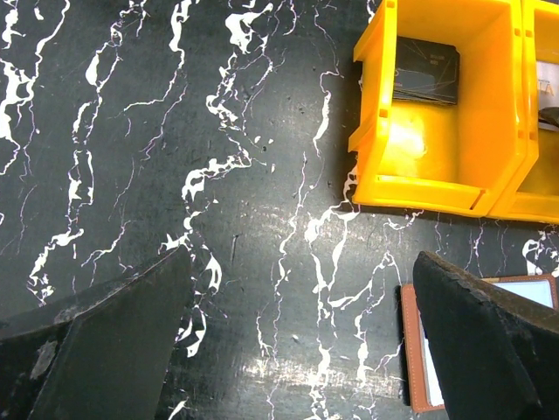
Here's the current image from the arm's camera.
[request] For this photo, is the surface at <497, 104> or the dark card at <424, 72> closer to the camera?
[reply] The surface at <497, 104> is closer.
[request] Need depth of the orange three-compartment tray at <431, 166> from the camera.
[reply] That's 34 centimetres.
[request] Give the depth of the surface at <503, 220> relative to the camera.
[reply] 35 centimetres.
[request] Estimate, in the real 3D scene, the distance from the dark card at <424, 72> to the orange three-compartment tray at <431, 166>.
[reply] roughly 9 centimetres
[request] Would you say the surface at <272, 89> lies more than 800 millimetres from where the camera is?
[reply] no
